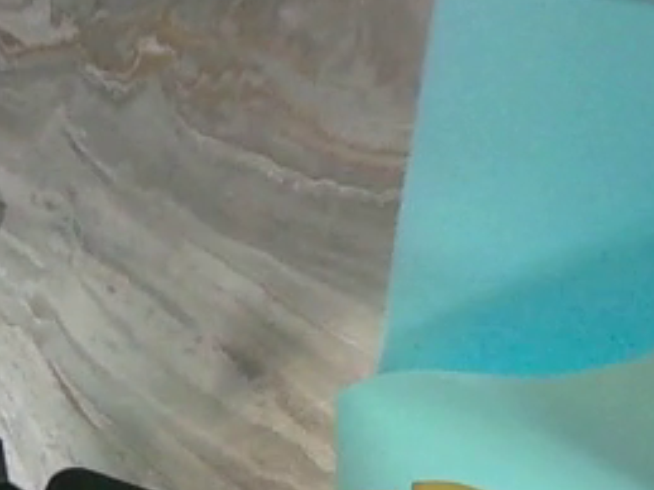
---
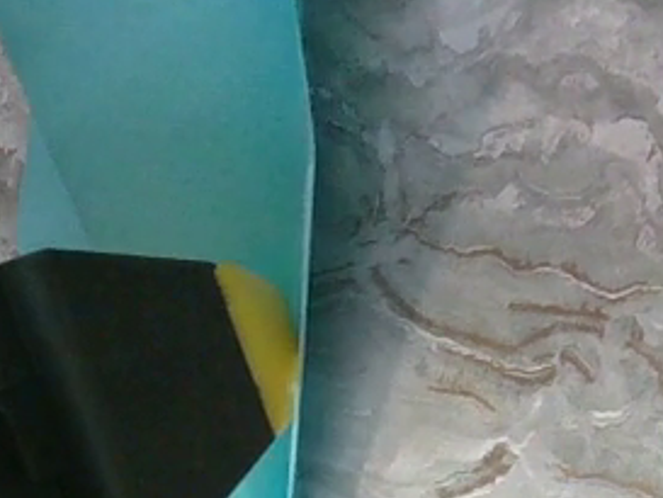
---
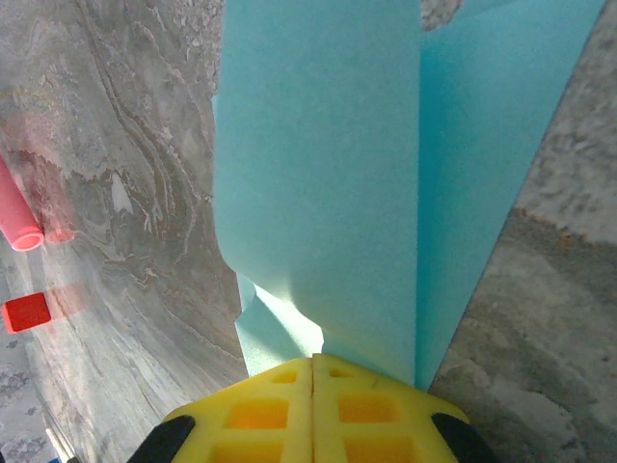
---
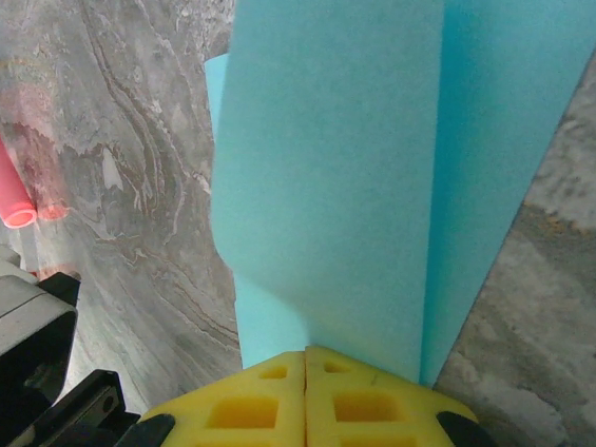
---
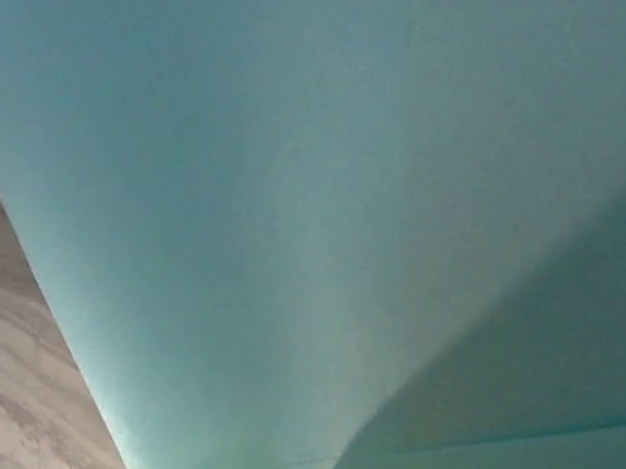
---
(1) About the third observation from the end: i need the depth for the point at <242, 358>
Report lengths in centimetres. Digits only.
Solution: 12.1
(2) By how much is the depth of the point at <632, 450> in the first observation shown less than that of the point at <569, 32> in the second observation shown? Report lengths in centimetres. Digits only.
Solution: 4.6
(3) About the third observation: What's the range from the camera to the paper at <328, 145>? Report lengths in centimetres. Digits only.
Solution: 7.1
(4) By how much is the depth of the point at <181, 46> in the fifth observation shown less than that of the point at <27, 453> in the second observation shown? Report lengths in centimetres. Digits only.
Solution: 7.8
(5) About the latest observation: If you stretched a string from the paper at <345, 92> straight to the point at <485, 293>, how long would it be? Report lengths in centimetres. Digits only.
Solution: 2.6
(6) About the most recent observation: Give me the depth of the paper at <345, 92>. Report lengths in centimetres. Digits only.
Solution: 7.8
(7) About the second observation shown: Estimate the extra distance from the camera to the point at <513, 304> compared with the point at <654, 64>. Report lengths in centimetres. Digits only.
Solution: 2.6
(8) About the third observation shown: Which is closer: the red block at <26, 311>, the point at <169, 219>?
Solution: point at <169, 219>
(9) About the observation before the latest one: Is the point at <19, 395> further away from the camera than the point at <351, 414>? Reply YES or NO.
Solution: YES
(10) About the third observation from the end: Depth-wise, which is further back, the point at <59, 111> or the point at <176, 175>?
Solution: point at <59, 111>
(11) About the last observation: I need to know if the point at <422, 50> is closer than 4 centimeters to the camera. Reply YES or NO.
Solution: NO
